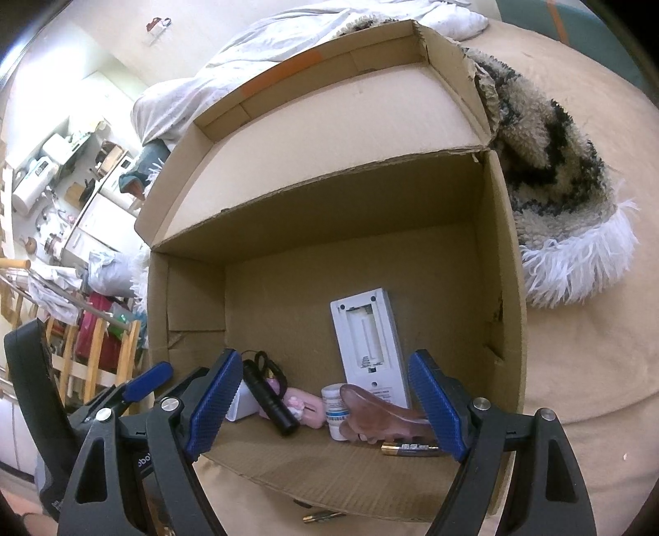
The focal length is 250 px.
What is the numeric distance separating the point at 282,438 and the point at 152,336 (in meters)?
0.155

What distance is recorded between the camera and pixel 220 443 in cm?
17.5

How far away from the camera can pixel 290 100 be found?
8.56 inches

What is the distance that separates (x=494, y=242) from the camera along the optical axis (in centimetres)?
11.0

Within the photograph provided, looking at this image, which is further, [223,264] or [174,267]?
[223,264]

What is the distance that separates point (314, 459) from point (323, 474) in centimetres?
2.1

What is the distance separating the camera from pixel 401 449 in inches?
5.92

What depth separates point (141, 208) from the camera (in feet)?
0.650

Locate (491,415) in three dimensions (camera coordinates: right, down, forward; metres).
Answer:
(0.054, 0.042, 0.062)

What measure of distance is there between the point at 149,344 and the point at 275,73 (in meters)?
0.305

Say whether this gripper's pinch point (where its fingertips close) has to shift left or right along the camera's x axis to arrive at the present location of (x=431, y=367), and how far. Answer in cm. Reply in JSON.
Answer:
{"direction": "right", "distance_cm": 4.1}

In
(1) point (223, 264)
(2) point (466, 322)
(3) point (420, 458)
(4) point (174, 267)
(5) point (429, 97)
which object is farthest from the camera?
(1) point (223, 264)

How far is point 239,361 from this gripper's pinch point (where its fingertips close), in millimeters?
47

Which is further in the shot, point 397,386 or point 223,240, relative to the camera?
point 223,240

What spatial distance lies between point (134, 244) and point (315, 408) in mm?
2773

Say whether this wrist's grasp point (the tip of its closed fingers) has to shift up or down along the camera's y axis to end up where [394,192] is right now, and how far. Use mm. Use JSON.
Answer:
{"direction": "up", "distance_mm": 89}

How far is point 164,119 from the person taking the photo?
0.394m

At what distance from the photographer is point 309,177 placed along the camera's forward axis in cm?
12.4

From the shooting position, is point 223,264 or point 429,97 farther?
point 223,264

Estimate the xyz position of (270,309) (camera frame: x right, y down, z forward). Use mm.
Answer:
(-59, 24, 256)

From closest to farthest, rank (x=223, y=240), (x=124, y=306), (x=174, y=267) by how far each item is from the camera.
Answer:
1. (x=223, y=240)
2. (x=174, y=267)
3. (x=124, y=306)

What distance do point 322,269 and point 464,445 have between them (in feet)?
0.630

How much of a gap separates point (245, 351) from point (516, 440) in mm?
264

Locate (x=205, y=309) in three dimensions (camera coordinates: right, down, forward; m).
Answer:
(-0.138, 0.026, 0.261)

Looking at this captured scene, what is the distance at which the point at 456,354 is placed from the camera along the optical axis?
170 millimetres

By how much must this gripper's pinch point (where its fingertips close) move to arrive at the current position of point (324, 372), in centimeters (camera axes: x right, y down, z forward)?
(-0.4, 4.1, 9.0)

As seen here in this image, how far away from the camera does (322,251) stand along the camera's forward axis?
0.233 metres
